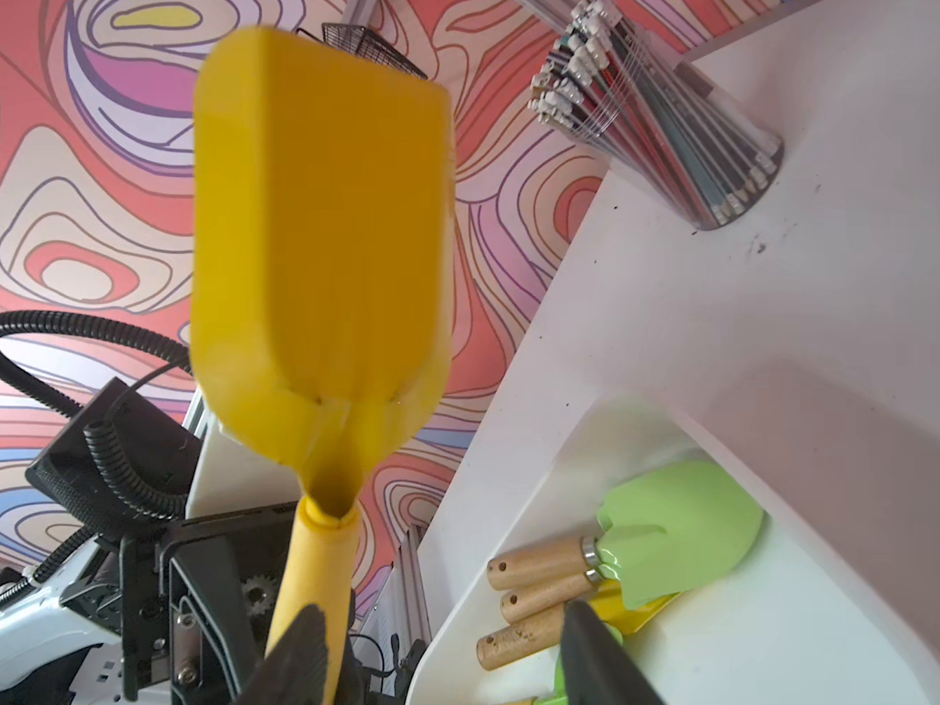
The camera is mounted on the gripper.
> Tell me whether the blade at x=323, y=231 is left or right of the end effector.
Left for the blade at x=323, y=231.
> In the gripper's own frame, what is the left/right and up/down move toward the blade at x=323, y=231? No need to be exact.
You'd move 3 cm left and 7 cm up.
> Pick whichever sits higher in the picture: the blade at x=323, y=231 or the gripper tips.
The blade at x=323, y=231 is higher in the picture.
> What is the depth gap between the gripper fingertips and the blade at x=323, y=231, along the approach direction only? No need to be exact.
4 cm more.
